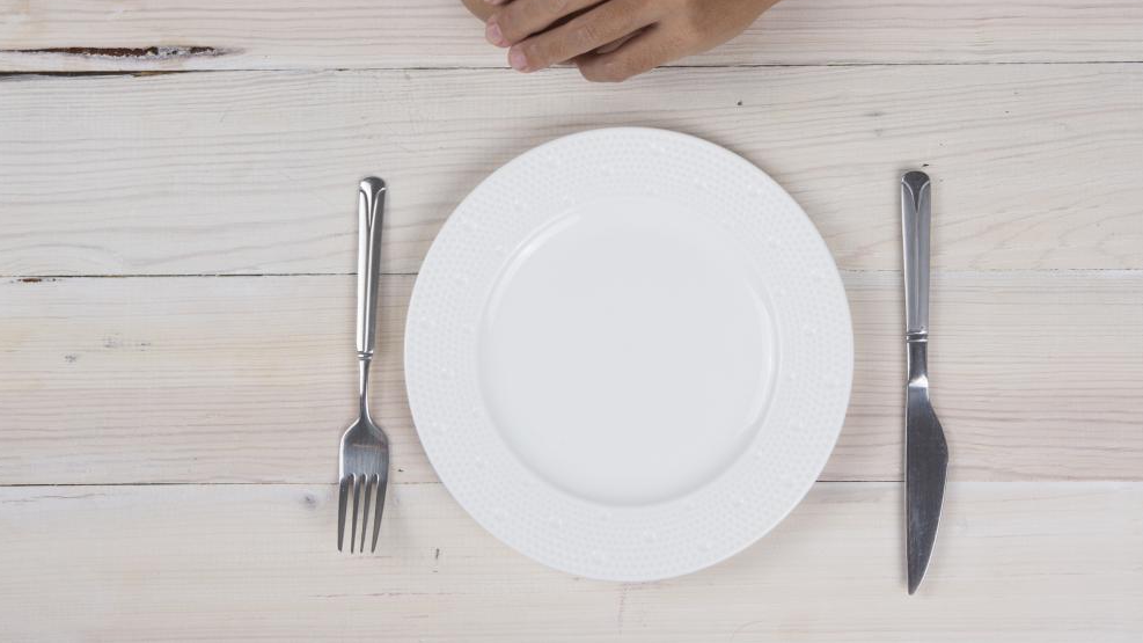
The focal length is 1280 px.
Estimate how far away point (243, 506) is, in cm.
73.2
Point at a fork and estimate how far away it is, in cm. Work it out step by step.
Location: (364, 431)
Opposite edges: (360, 552), (373, 176)
Apparent size = sqrt((373 - 360)^2 + (552 - 176)^2) = 376 px
True size: about 21.2 cm
Distance from the camera = focal length * true size / apparent size = 1280 * 21.2 / 376 = 72.2 cm
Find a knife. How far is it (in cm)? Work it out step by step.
Location: (920, 408)
Opposite edges: (916, 172), (920, 584)
Apparent size = sqrt((920 - 916)^2 + (584 - 172)^2) = 412 px
True size: about 23.2 cm
Distance from the camera = focal length * true size / apparent size = 1280 * 23.2 / 412 = 72.1 cm
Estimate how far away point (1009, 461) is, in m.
0.732
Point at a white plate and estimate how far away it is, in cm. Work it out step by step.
Location: (627, 355)
Opposite edges: (620, 577), (638, 129)
Apparent size = sqrt((638 - 620)^2 + (577 - 129)^2) = 448 px
True size: about 24.7 cm
Distance from the camera = focal length * true size / apparent size = 1280 * 24.7 / 448 = 70.6 cm
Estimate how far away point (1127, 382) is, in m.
0.735
